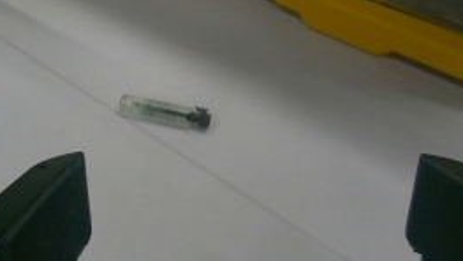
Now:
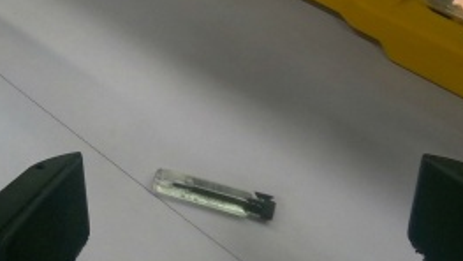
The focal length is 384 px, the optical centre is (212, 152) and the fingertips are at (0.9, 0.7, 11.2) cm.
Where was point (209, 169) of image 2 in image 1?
[165, 96]
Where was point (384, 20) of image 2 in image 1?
out of view
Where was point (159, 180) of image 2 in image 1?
[124, 103]
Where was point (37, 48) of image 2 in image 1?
[41, 26]
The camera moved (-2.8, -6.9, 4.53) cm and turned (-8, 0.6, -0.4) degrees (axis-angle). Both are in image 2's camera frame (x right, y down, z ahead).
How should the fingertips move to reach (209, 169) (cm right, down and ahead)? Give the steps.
In image 1: (165, 96)
Lens distortion: small
With the camera's turn undone = (165, 96) rotated by (8, -0.6, 0.4) degrees = (160, 39)
Parallax in y = 39 − 169 = -130 px
Pixels from centre = 39 − 152 = -113 px
Depth = (focal length × move down − pixels from centre × move ahead) ÷ parallax = (384 × (-6.9) − (-113) × 4.53) ÷ (-130) = (-2649.6 − (-511.89)) ÷ (-130) = -2137.71 ÷ (-130) = 16.4 cm
Right of the camera = (x − centre x) × depth ÷ focal length = (209 − 212) × 16.4 ÷ 384 = -0.1 cm
Down from the camera = (y − centre y) × depth ÷ focal length = (169 − 152) × 16.4 ÷ 384 = 0.7 cm
From the fingertips = (right, down, depth) − fingertips = (-0.1, 0.7, 16.4) − (0.9, 0.7, 11.2) = (-1.0, 0.0, 5.2) cm
Between the fingers? no
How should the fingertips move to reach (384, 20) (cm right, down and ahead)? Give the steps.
In image 1: out of view, so can't triangulate
Depth ≈ 17.8 cm
Right of the camera = (x − centre x) × depth ÷ focal length = (384 − 212) × 17.8 ÷ 384 = 8.0 cm
Down from the camera = (y − centre y) × depth ÷ focal length = (20 − 152) × 17.8 ÷ 384 = -6.1 cm
From the fingertips = (right, down, depth) − fingertips = (8.0, -6.1, 17.8) − (0.9, 0.7, 11.2) = (7.1, -6.8, 6.6) cm
Between the fingers? no
